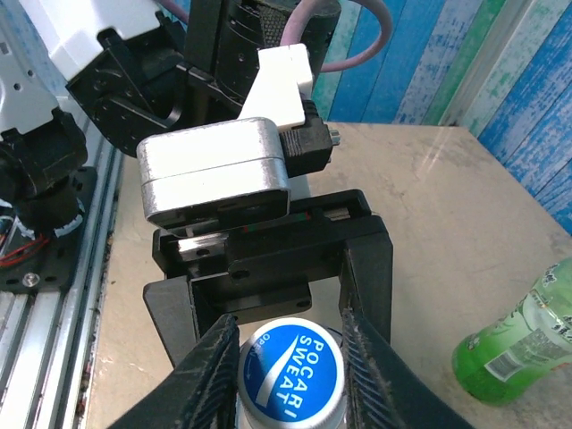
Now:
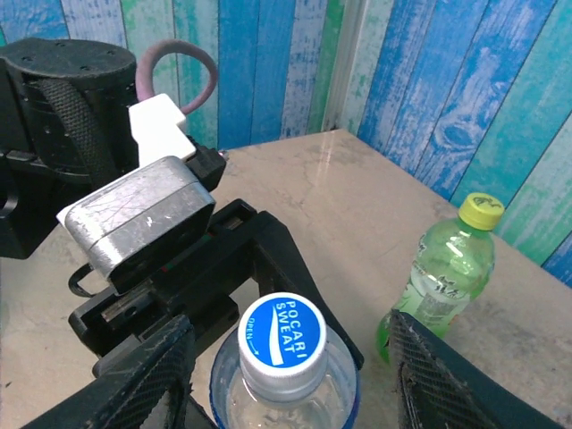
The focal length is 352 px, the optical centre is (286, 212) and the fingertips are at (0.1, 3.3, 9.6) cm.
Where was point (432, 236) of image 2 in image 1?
[562, 269]
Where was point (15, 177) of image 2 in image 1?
[187, 92]
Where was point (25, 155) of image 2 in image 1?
[204, 75]
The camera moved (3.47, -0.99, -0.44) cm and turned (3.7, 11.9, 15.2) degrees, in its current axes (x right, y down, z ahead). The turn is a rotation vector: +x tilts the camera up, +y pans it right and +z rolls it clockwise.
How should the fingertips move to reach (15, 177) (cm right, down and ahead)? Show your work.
Same point in image 1: (187, 92)
Lens distortion: small
Corrected for the turn = (187, 92) rotated by (-3.7, -11.9, -15.2) degrees = (77, 149)
Disparity in x = 77 - 15 = 62 px
Pixels from centre = 77 - 286 = -209 px
Depth = (focal length · move right - pixels from centre · move ahead) / disparity = (352 · 3.47 - (-209) · (-0.44)) / 62 = (1221.44 - 91.96) / 62 = 1129.48 / 62 = 18.2 cm
Right of the camera ≈ -14.2 cm
Down from the camera ≈ -1.8 cm
Offset = (right, down, depth) - fingertips = (-14.2, -1.8, 18.2) - (0.1, 3.3, 9.6) = (-14.3, -5.1, 8.6) cm
Between the fingers? no
